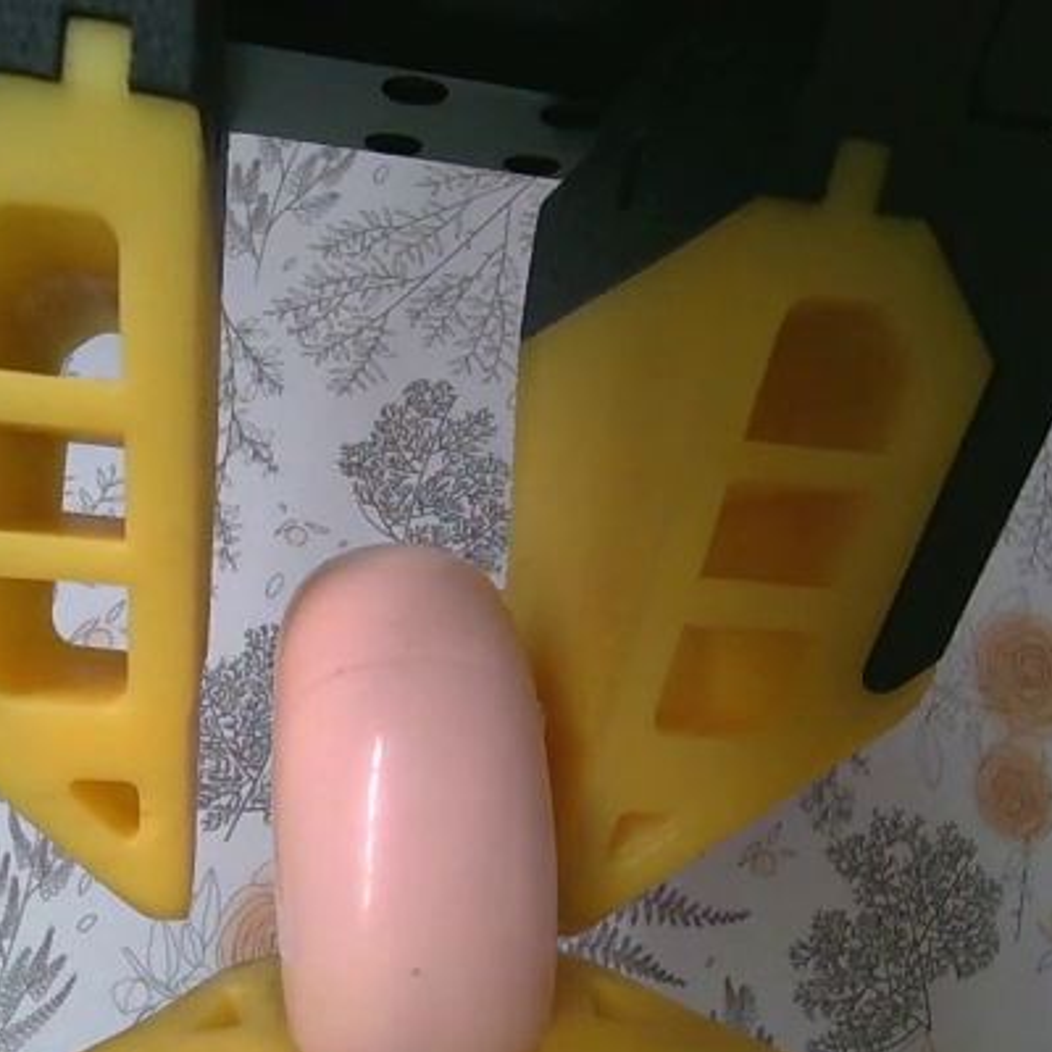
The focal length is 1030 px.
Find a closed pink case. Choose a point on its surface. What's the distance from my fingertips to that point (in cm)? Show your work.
Where the fingertips would meet: pixel (409, 1021), depth ≈ 9.3 cm
Closed pink case: pixel (416, 842), depth ≈ 6.6 cm
Forward = object depth - fingertip depth = 6.6 - 9.3 = -2.7 cm
Right of the fingertips ≈ 0.0 cm
Down from the fingertips ≈ -2.2 cm
Distance = sqrt(forward^2 + right^2 + down^2) = sqrt((-2.7)^2 + 0.0^2 + (-2.2)^2) = 3.5 cm
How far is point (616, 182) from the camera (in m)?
0.083
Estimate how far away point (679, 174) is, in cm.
7.2
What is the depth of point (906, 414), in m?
0.069
